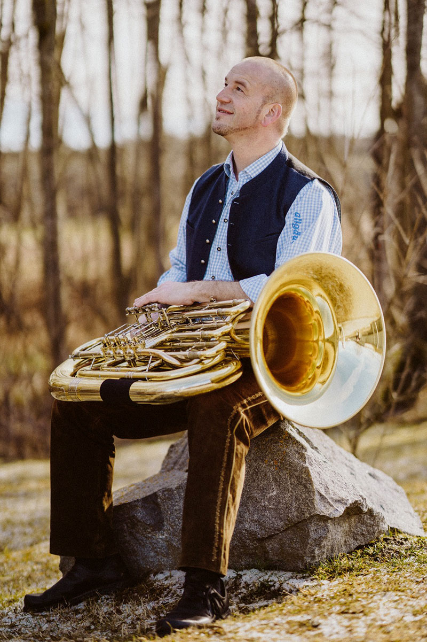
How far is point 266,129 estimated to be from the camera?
3.10 metres

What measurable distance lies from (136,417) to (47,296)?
6.94 meters

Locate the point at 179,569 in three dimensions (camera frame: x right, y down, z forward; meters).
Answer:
(-0.12, 0.86, 2.35)

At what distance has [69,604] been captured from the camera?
279 cm

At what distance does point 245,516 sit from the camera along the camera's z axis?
2.94 m

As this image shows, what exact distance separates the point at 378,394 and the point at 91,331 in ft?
27.1

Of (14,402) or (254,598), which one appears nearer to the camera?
(254,598)

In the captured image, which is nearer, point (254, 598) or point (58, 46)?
point (254, 598)

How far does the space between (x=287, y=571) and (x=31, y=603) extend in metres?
1.06

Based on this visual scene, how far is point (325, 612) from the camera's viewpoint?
2.38 metres

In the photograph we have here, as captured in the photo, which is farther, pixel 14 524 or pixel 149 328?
pixel 14 524

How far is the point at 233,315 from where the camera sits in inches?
102

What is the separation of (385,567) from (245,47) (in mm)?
5733

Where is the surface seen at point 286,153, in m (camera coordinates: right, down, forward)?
(0.34, -0.77, 3.13)

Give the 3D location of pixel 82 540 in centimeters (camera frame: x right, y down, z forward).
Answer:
(-54, 91, 280)

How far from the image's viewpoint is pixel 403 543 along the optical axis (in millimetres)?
3051

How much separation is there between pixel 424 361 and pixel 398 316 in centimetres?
258

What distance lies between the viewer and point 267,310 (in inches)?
97.1

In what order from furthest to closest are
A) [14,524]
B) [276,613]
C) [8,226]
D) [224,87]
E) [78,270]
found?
1. [78,270]
2. [8,226]
3. [14,524]
4. [224,87]
5. [276,613]

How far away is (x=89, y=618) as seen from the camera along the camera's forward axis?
2697 millimetres

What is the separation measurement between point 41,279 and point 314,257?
11483 mm

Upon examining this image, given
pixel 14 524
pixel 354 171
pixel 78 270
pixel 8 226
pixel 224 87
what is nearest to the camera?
pixel 224 87

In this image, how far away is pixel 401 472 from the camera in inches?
263
